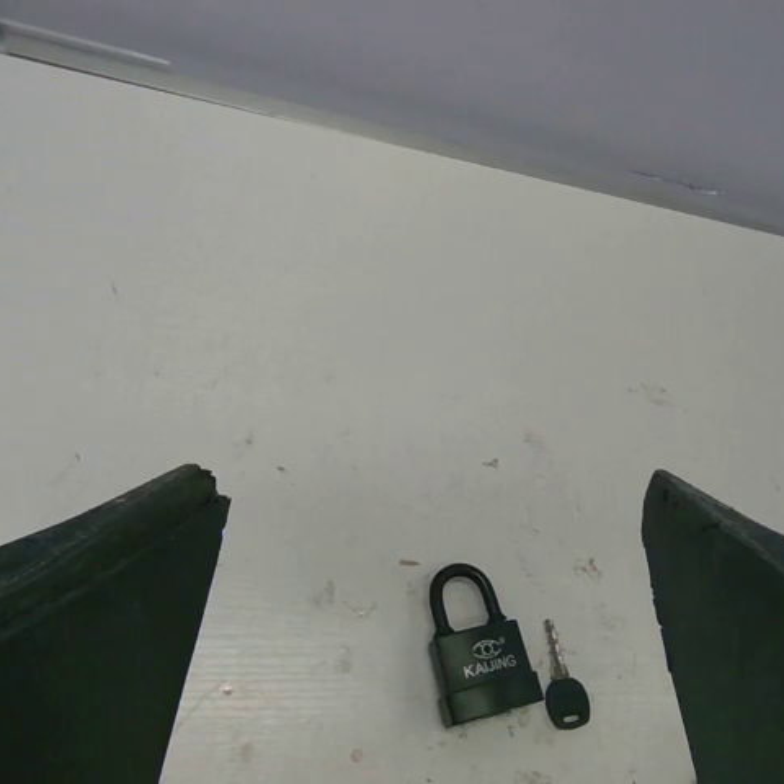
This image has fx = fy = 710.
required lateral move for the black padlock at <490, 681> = right
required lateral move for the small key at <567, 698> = right
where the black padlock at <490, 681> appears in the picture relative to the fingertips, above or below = below
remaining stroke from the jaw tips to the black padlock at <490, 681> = 1.8 inches
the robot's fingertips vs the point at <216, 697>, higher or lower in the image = higher
